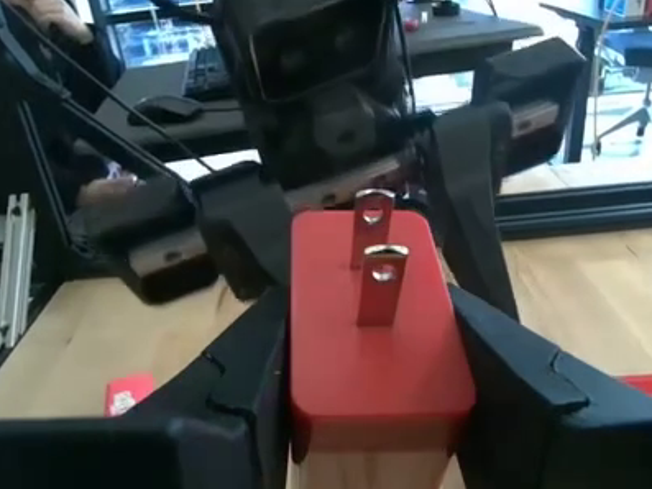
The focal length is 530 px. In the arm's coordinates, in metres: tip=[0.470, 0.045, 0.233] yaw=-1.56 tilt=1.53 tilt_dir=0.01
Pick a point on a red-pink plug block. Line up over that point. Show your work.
Red-pink plug block: pixel (371, 343)
Spot straight below the gripper: (370, 302)
Offset right in the picture ≈ -0.001 m
Offset up in the picture ≈ -0.025 m
Picture right, in the arm's axes = (cos(yaw), sin(yaw)) = (cos(-1.56), sin(-1.56)) = (0.011, -1.000)
Picture up, in the arm's axes = (-sin(yaw), cos(yaw)) = (1.000, 0.011)
Move = offset right × picture right + offset up × picture up = -0.001 × (0.011, -1.000) + (-0.025) × (1.000, 0.011) = (-0.025, 0.001) m
New position = tip + move = (0.470, 0.045) + (-0.025, 0.001) = (0.445, 0.046) m
Distance to move = √((-0.025)² + 0.001²) = 0.025 m
Lined up already (within 0.02 m)? 0.025 ≥ 0.02, so no
